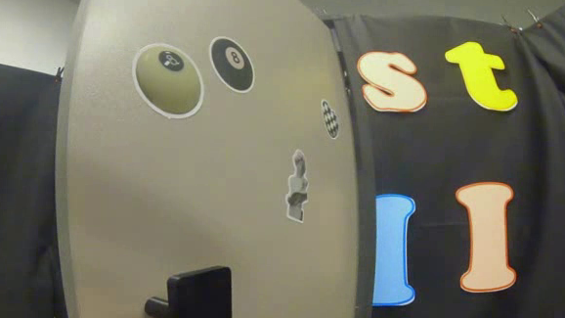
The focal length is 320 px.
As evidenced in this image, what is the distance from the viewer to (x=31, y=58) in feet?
3.661

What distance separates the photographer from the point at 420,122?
77.7 centimetres

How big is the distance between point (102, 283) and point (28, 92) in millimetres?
1414

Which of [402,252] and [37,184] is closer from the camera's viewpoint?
[402,252]

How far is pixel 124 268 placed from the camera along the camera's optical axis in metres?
0.105

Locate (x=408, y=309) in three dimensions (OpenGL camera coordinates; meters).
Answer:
(0.325, -0.384, -0.657)

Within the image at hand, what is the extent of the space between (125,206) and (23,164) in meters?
1.206

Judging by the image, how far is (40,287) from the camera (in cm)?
80.1

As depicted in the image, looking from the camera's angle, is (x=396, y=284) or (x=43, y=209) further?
(x=43, y=209)

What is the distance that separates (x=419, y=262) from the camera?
683 millimetres

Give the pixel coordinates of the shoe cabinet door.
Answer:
(210, 204)

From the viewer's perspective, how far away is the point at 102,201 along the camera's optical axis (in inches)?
4.14

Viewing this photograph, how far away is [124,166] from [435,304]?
78.5 centimetres

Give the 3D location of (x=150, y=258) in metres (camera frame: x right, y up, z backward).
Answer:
(-0.054, -0.045, -0.116)

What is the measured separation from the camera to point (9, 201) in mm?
826

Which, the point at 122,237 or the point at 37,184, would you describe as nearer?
the point at 122,237

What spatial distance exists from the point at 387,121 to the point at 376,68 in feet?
0.619

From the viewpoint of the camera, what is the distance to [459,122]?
0.751 m
